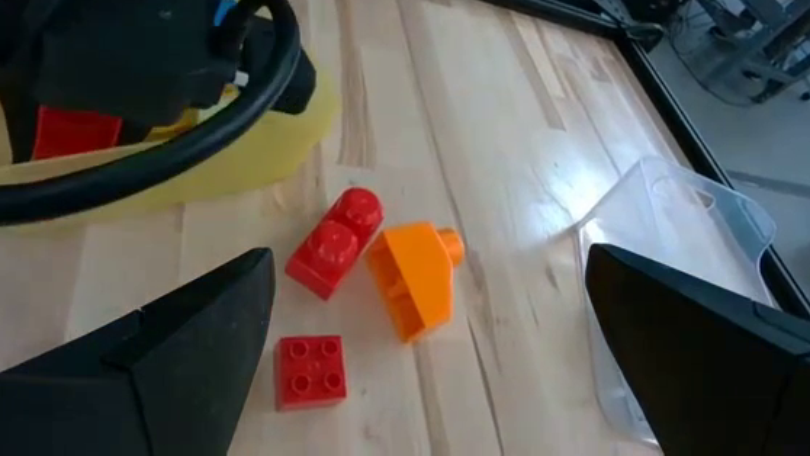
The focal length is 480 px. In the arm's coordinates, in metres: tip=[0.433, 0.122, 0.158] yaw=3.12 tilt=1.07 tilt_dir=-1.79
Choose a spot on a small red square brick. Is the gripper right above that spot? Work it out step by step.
Small red square brick: pixel (312, 368)
Spot straight below the gripper: (308, 433)
Offset right in the picture ≈ -0.005 m
Offset up in the picture ≈ 0.025 m
Picture right, in the arm's axes = (cos(yaw), sin(yaw)) = (cos(3.12), sin(3.12)) = (-1.000, 0.022)
Picture up, in the arm's axes = (-sin(yaw), cos(yaw)) = (-0.022, -1.000)
Move = offset right * picture right + offset up * picture up = -0.005 * (-1.000, 0.022) + 0.025 * (-0.022, -1.000) = (0.004, -0.025) m
Goal = tip + move = (0.433, 0.122) + (0.004, -0.025) = (0.437, 0.097) m
Length of the move = sqrt(0.004^2 + (-0.025)^2) = 0.025 m
Lined up (within 0.02 m)? 0.025 >= 0.02, so no
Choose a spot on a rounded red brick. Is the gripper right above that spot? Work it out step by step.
Rounded red brick: pixel (334, 241)
Spot straight below the gripper: (308, 433)
Offset right in the picture ≈ -0.004 m
Offset up in the picture ≈ 0.088 m
Picture right, in the arm's axes = (cos(yaw), sin(yaw)) = (cos(3.12), sin(3.12)) = (-1.000, 0.022)
Picture up, in the arm's axes = (-sin(yaw), cos(yaw)) = (-0.022, -1.000)
Move = offset right * picture right + offset up * picture up = -0.004 * (-1.000, 0.022) + 0.088 * (-0.022, -1.000) = (0.002, -0.088) m
Goal = tip + move = (0.433, 0.122) + (0.002, -0.088) = (0.435, 0.034) m
Length of the move = sqrt(0.002^2 + (-0.088)^2) = 0.088 m
Lined up (within 0.02 m)? 0.088 >= 0.02, so no
